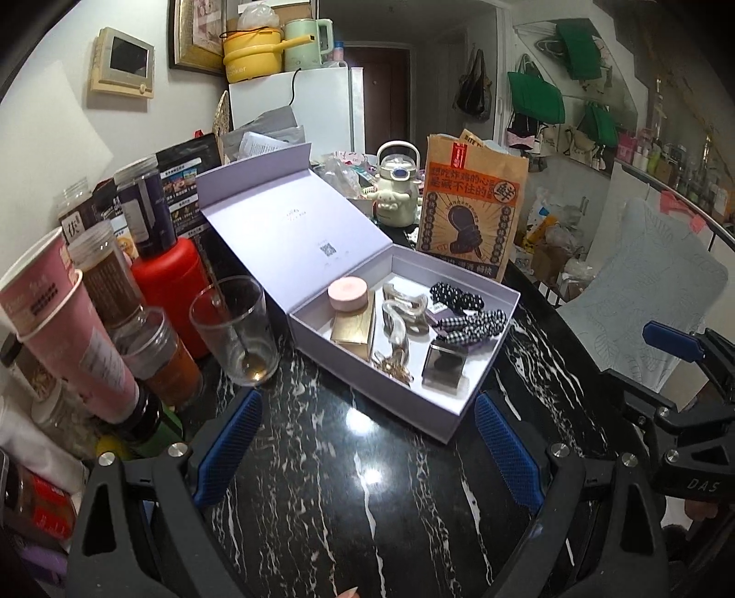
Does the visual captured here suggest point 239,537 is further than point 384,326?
No

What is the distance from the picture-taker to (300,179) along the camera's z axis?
451mm

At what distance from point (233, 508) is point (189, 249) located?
0.294 metres

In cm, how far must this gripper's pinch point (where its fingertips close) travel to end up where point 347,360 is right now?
16.2

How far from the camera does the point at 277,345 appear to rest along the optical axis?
0.369 metres

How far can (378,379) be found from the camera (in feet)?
0.894

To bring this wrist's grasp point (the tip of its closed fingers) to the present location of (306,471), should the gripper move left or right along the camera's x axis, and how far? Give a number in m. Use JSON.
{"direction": "left", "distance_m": 0.059}

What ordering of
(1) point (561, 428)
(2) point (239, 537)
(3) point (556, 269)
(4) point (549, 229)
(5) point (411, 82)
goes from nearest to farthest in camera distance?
(2) point (239, 537), (1) point (561, 428), (3) point (556, 269), (4) point (549, 229), (5) point (411, 82)

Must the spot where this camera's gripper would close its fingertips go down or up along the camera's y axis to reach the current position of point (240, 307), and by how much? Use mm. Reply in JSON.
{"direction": "up", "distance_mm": 39}

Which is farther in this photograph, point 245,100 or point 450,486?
point 245,100

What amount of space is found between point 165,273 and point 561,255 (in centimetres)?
199.4

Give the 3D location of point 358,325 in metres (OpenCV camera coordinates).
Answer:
(-0.009, 0.017, 0.335)

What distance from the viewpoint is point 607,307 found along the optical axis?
24.59 inches

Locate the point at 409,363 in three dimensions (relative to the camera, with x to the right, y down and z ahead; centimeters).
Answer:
(5.2, 6.3, 33.8)

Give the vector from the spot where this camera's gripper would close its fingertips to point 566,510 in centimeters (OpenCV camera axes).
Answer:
(4.9, 1.4, -8.8)

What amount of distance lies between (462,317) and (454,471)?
0.188 m

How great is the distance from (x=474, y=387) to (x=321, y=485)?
173 mm

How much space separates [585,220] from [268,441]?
2406mm

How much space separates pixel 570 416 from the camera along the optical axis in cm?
26.2

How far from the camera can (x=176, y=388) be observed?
263 mm

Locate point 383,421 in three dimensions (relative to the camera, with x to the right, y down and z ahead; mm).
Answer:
(18, 117, 284)

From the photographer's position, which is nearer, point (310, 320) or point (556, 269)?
point (310, 320)

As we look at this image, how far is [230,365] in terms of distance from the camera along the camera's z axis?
11.06 inches

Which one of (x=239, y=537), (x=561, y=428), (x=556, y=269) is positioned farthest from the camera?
(x=556, y=269)

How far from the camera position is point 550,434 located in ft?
0.820

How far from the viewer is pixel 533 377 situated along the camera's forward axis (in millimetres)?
313

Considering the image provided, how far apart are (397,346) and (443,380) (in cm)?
6.6
